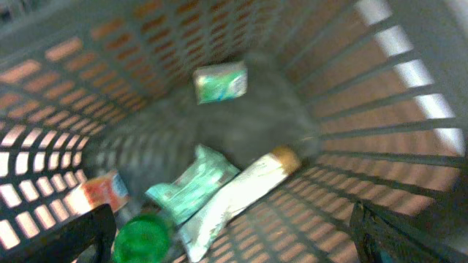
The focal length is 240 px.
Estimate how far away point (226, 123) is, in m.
0.399
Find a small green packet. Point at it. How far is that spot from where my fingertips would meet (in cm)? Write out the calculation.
Where the fingertips would meet: at (232, 216), depth ≈ 9.5 cm
Small green packet: at (220, 79), depth ≈ 36.3 cm
Ahead = object depth - fingertip depth = 36.3 - 9.5 = 26.8 cm
Right of the fingertips ≈ -2.2 cm
Down from the fingertips ≈ -11.5 cm
Distance = √(ahead² + right² + down²) = √(26.8² + (-2.2)² + (-11.5)²) = 29.2 cm
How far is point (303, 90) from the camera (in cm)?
37.9
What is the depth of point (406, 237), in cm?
6.7
